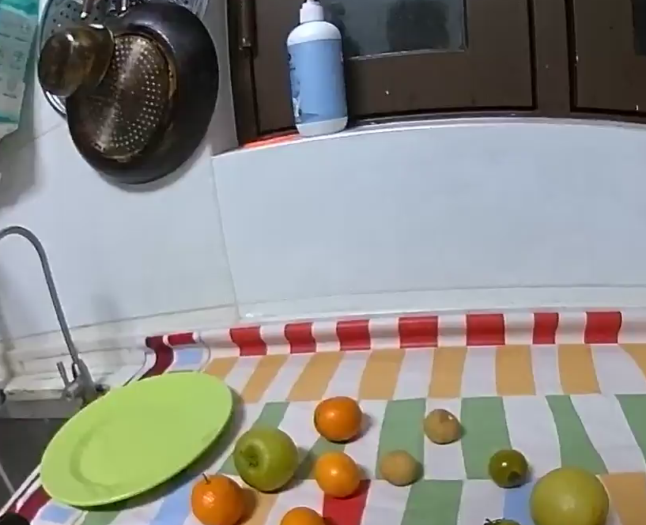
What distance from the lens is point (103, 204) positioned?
625 mm

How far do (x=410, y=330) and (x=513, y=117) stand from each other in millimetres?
271

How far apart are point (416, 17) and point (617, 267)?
0.383 metres

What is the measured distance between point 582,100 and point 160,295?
0.579 m

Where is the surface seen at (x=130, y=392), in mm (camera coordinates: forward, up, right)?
(530, -135, -232)

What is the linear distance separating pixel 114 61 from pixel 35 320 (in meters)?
0.443

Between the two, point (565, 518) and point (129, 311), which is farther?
point (129, 311)

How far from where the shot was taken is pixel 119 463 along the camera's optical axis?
1.356 feet

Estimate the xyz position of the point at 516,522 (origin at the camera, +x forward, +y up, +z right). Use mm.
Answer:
(238, -150, 110)

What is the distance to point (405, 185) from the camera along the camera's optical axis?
20.45 inches

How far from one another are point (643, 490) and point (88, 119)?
2.248ft

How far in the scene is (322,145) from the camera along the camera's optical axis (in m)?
0.531

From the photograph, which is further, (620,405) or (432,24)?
(432,24)

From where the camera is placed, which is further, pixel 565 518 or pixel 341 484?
pixel 341 484

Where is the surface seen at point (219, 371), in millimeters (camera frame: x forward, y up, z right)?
(577, -125, -129)

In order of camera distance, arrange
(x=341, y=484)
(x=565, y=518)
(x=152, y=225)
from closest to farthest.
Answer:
1. (x=565, y=518)
2. (x=341, y=484)
3. (x=152, y=225)

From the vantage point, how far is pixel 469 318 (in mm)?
512

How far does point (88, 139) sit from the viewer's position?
0.557m

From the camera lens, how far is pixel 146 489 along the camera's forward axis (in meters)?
0.348

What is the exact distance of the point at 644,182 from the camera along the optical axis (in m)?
0.443

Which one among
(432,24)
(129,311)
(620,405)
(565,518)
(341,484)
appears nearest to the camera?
(565,518)

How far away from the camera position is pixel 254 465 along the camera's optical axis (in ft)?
1.099
